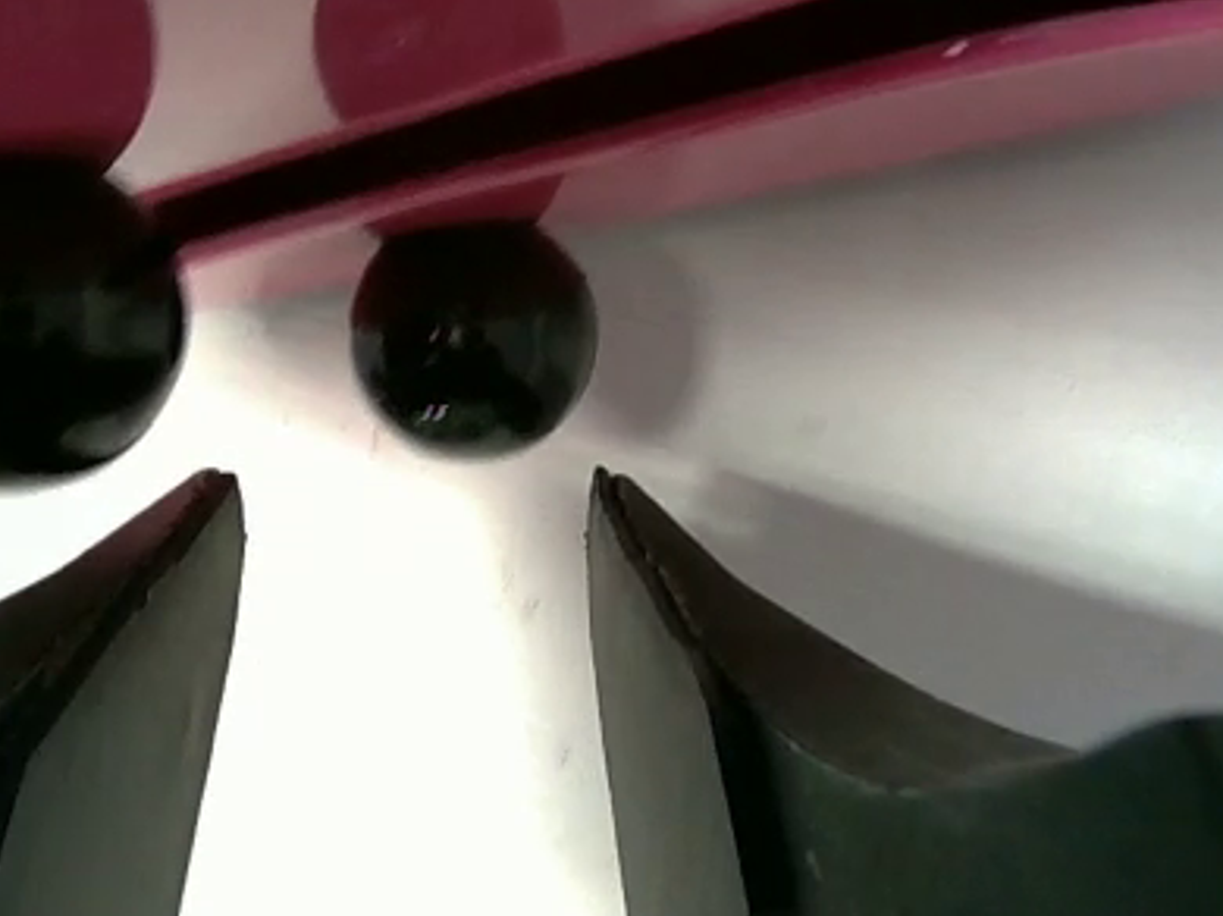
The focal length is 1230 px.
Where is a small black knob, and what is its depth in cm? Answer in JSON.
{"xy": [468, 337], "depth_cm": 13.8}
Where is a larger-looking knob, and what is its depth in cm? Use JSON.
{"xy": [4, 318], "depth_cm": 10.3}
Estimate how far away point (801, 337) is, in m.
0.15
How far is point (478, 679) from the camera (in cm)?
19.9
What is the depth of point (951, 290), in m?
0.14
